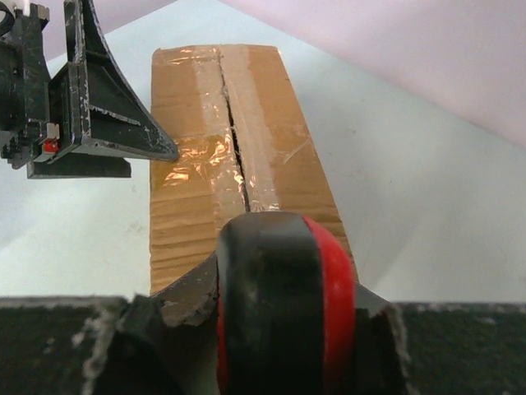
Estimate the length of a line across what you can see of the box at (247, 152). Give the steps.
Physical size ≈ 13.4 cm
Endpoints: (150, 172), (311, 140)
Apparent size = sqrt((311 - 150)^2 + (172 - 140)^2) = 164 px
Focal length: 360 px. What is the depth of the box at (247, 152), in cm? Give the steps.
Distance from the camera = focal length * physical size / apparent size = 360 * 13.4 / 164 = 29.4 cm
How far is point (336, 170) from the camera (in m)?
0.562
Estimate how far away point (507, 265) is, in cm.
49.0
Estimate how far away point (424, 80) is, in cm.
67.7
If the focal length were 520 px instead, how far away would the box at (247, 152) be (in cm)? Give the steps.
Distance from the camera = focal length * physical size / apparent size = 520 * 13.4 / 164 = 42.5 cm
